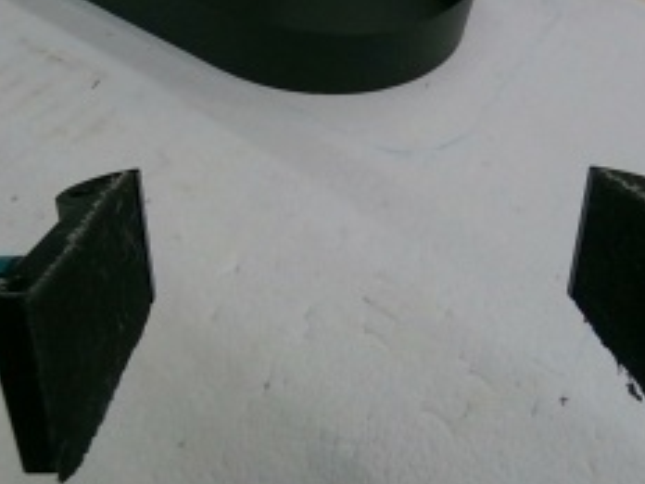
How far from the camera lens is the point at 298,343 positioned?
180 mm

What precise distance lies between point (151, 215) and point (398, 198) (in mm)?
88

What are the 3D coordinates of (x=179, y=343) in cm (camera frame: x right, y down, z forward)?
(-4.2, 3.0, 17.6)

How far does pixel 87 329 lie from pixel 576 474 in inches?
5.41

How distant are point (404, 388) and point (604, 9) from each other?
0.843 feet

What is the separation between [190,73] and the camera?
25.6 centimetres

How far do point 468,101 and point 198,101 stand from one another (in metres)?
0.115

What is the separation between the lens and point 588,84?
0.278m

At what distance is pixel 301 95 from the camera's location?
0.254m

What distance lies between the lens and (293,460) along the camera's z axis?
0.519 feet

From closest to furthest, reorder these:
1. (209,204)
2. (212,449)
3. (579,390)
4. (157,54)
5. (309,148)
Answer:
1. (212,449)
2. (579,390)
3. (209,204)
4. (309,148)
5. (157,54)

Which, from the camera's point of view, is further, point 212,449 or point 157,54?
point 157,54

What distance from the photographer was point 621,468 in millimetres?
165

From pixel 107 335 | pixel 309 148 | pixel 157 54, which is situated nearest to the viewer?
pixel 107 335

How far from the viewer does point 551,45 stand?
0.973ft

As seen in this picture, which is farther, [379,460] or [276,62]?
[276,62]

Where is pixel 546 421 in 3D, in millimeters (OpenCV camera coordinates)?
(63, 51, 172)

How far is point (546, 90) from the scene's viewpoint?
27.3cm

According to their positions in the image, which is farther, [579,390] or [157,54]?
[157,54]

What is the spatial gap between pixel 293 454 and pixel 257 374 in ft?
0.083

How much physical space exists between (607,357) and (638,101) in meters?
0.143

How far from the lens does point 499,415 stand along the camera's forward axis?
172mm

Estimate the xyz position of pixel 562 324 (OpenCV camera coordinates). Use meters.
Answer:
(0.077, 0.026, 0.193)
